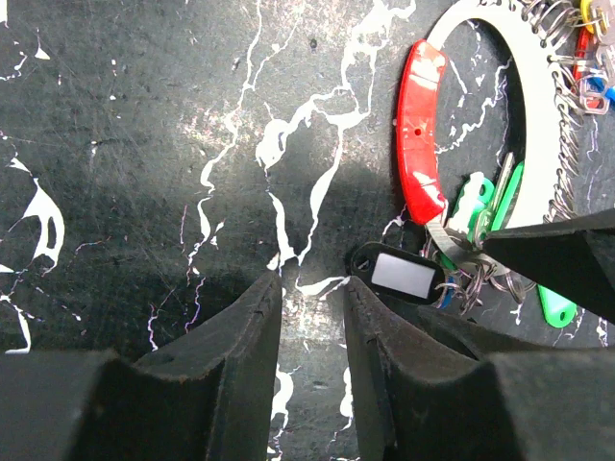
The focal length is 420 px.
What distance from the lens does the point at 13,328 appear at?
14.8 centimetres

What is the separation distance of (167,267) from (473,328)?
116 millimetres

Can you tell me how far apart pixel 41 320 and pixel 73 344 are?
0.55 inches

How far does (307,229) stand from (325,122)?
1.81 inches

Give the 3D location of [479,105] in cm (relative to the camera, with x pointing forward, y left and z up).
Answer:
(20.1, -8.4, 6.1)

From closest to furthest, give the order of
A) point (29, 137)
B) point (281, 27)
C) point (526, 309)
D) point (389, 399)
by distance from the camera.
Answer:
point (389, 399) → point (29, 137) → point (281, 27) → point (526, 309)

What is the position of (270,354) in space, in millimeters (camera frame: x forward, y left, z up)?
(120, 11, -36)

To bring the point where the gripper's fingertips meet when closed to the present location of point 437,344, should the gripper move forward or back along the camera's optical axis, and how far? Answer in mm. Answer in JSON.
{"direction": "back", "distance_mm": 64}

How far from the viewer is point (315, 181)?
0.178 meters

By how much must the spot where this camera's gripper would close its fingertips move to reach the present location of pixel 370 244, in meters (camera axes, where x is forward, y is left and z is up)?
(0.038, -0.027, 0.013)

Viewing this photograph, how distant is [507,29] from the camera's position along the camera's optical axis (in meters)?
0.199

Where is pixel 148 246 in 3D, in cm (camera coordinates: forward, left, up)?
(16.0, 6.1, -0.6)

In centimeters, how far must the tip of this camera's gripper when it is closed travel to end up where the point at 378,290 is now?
5.0

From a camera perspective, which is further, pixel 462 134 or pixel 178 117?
pixel 462 134

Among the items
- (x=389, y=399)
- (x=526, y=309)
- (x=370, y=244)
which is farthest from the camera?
(x=526, y=309)

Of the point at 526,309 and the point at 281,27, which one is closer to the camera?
the point at 281,27

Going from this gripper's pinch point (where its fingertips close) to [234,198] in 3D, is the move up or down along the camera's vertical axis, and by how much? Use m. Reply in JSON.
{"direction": "up", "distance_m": 0.032}

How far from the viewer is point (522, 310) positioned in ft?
0.731

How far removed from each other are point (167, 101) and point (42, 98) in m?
0.041

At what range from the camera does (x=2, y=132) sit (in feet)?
0.465

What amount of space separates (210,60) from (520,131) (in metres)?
0.156

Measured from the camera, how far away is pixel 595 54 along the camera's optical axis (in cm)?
21.5

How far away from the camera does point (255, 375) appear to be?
92mm

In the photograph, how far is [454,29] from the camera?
19.0 centimetres

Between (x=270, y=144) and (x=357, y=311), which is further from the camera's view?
(x=270, y=144)

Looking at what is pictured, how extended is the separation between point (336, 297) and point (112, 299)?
0.092 meters

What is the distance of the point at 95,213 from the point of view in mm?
153
